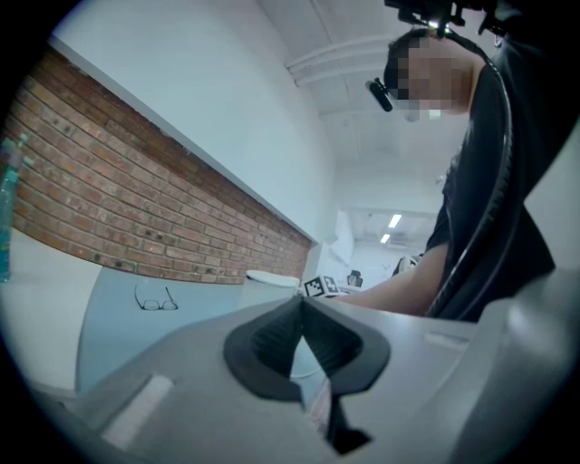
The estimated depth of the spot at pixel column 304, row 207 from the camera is 1.53 m.
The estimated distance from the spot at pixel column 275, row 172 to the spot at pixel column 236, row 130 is 0.43 m.
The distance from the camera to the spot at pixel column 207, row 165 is 0.68 m.
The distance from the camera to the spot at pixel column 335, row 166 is 2.45 m.
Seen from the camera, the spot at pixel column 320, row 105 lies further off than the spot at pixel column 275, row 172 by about 0.45 m.
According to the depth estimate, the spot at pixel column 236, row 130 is 0.66 m from the camera.
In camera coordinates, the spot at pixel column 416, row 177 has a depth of 1.71 m.
